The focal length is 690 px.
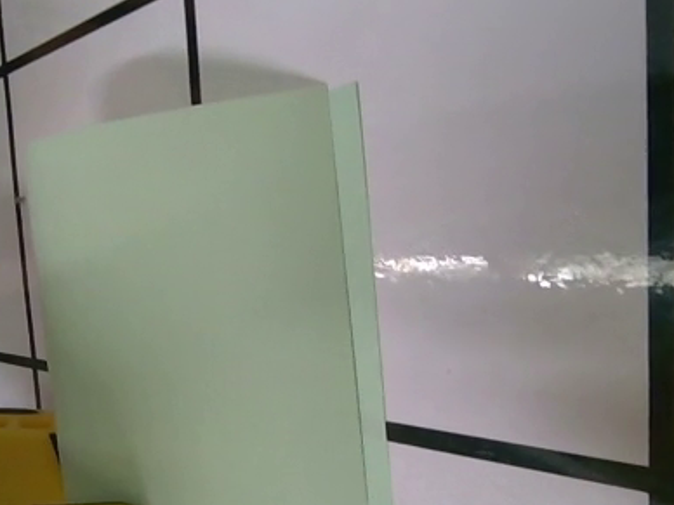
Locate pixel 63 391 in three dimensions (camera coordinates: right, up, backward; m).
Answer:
(-0.066, -0.034, -0.159)

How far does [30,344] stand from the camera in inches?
9.04

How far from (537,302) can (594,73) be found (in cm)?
3.5

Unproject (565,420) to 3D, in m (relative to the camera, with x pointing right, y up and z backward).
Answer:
(0.036, -0.027, -0.109)

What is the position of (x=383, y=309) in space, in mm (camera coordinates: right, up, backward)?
(9, -11, -131)

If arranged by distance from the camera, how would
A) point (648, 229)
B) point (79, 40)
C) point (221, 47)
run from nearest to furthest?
point (648, 229), point (221, 47), point (79, 40)

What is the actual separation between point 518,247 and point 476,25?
0.036 metres

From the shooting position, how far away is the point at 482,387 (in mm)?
118

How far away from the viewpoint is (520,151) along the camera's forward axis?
0.368 feet

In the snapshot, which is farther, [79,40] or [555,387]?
[79,40]

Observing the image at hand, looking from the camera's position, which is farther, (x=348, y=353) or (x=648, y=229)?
(x=348, y=353)

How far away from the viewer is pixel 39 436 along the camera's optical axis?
180 millimetres

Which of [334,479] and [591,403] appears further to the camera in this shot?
[334,479]

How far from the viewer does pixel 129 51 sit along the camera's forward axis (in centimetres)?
17.8

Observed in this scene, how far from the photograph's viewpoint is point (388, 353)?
131 mm

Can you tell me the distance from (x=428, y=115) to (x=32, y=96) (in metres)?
0.148

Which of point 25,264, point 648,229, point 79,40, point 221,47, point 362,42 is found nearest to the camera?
point 648,229

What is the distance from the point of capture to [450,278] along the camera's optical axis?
0.398 feet

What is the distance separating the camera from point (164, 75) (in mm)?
170

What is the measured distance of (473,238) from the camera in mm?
118
